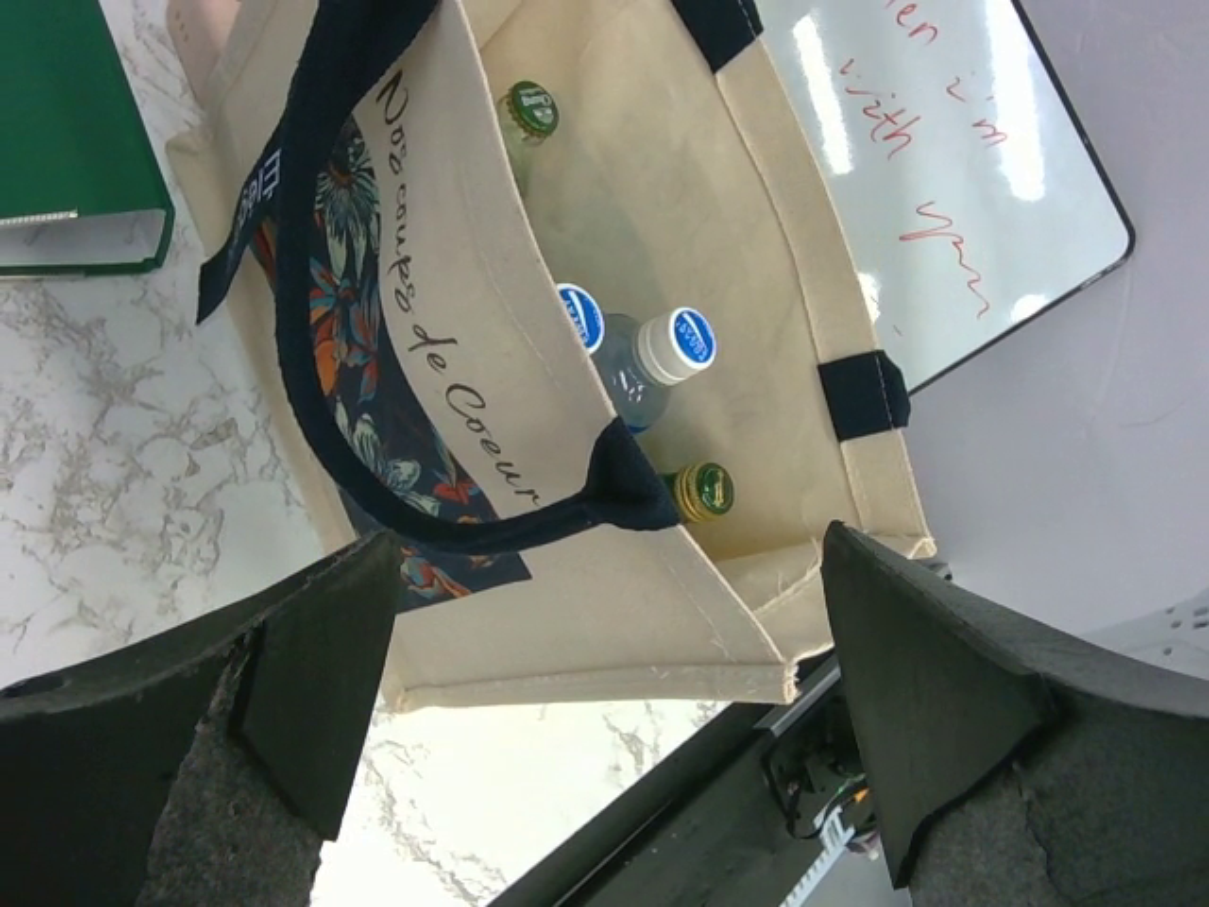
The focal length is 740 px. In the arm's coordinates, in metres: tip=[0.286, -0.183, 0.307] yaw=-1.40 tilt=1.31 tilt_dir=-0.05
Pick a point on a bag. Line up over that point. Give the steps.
Bag: pixel (624, 624)
Where the gripper would land: (235, 656)
Gap right in the picture ≈ 0.086 m
Gap up in the picture ≈ 0.002 m
Picture right, in the arm's axes = (cos(yaw), sin(yaw)) = (cos(-1.40), sin(-1.40)) = (0.170, -0.985)
Picture up, in the arm's axes = (-sin(yaw), cos(yaw)) = (0.985, 0.170)
Move = gap right × picture right + gap up × picture up = 0.086 × (0.170, -0.985) + 0.002 × (0.985, 0.170) = (0.017, -0.084) m
Target = tip + move = (0.286, -0.183) + (0.017, -0.084) = (0.303, -0.267) m
Distance to move = √(0.017² + (-0.084)²) = 0.086 m
Lined up before moving (within 0.02 m)? 0.086 ≥ 0.02, so no
